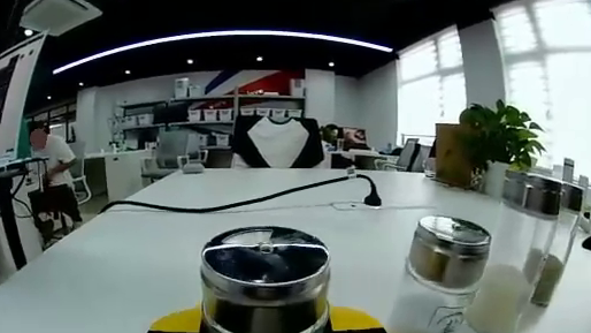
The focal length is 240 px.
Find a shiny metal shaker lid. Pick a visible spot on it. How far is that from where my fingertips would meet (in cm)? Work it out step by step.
Where the fingertips would meet: pixel (263, 296), depth: about 12.4 cm
Shiny metal shaker lid: pixel (263, 273), depth: about 7.5 cm
Forward = object depth - fingertip depth = 7.5 - 12.4 = -4.9 cm
Right of the fingertips: about 0.1 cm
Down from the fingertips: about -2.8 cm
Distance = sqrt(forward^2 + right^2 + down^2) = sqrt((-4.9)^2 + 0.1^2 + (-2.8)^2) = 5.6 cm
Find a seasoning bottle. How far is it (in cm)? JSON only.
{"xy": [450, 248], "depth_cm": 8.1}
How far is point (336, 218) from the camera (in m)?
0.382
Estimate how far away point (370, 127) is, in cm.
463.5
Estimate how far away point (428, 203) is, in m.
0.483
